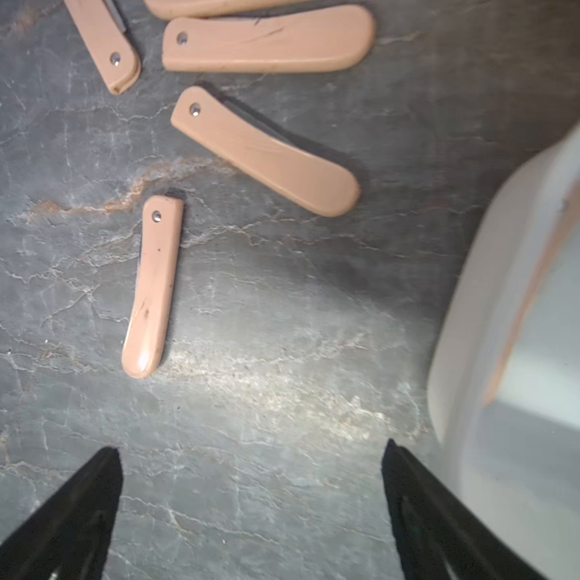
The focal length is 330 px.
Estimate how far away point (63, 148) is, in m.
0.189
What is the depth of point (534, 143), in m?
0.136
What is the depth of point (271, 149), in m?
0.153
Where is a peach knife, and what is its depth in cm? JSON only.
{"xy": [315, 41], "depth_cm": 14.2}
